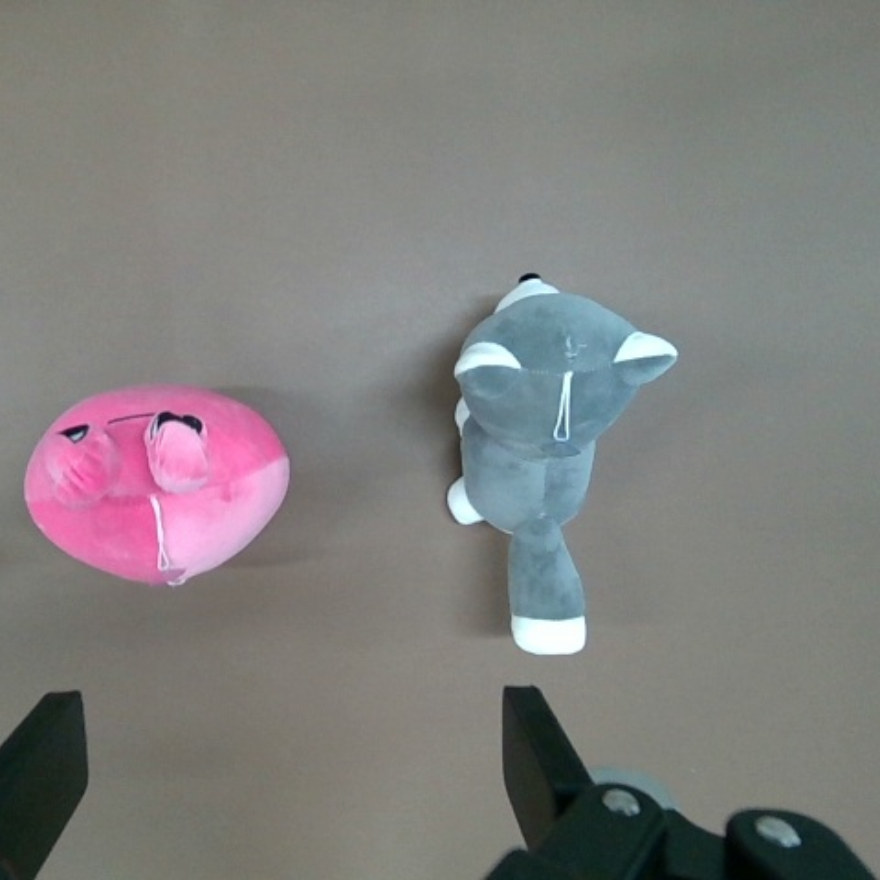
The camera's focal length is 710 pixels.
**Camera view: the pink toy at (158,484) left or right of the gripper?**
From what I can see, left.

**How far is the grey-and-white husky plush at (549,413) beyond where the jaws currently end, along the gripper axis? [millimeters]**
The grey-and-white husky plush at (549,413): 299mm.

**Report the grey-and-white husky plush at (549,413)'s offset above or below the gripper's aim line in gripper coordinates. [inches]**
Move 1.7in up.

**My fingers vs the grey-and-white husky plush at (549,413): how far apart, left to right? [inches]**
It comes to 5.8in right.

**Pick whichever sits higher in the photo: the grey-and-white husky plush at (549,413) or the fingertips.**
The grey-and-white husky plush at (549,413) is higher in the photo.

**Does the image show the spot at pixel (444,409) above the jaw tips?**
Yes.

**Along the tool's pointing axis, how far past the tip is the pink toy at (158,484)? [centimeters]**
About 28.1cm, forward only.

